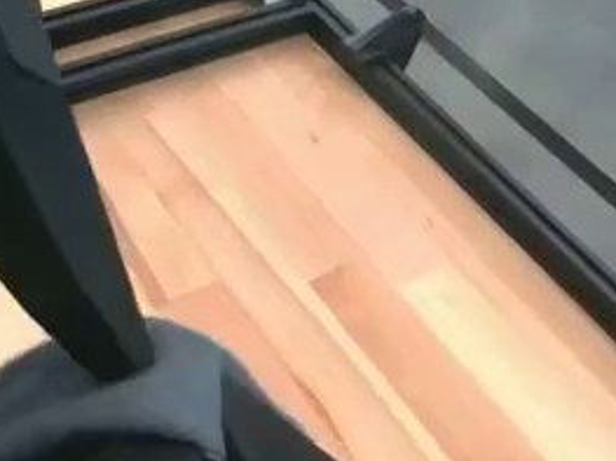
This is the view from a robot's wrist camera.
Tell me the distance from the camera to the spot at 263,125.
545 mm

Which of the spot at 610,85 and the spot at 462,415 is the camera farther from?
the spot at 610,85

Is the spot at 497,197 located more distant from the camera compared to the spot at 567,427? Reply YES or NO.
YES

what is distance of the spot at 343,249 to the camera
492 mm

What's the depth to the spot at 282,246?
480 mm

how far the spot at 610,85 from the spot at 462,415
2106 mm

